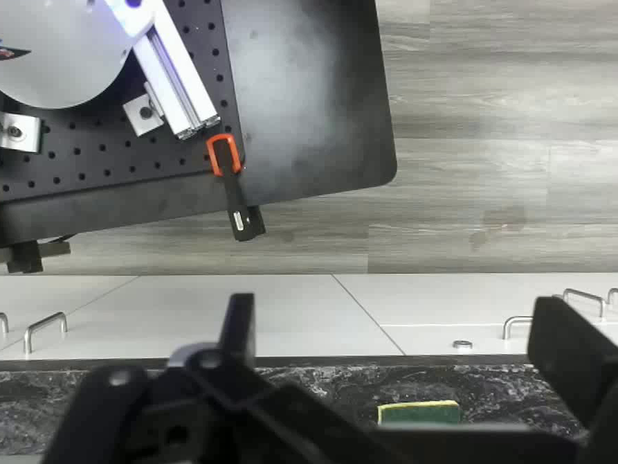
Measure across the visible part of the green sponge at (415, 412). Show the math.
True size ≈ 8.5 cm
Edge pixels: (378, 412), (460, 412)
Size in the image = 460 - 378 = 82 px
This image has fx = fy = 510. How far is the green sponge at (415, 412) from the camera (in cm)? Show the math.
Distance from the camera = focal length · true size / size in the image = 510 · 8.5 / 82 = 52.9 cm
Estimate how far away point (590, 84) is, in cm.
141.1
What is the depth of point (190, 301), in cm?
77.7
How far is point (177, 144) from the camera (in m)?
0.515
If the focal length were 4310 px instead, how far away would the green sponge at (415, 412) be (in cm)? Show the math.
Distance from the camera = focal length · true size / size in the image = 4310 · 8.5 / 82 = 446.8 cm
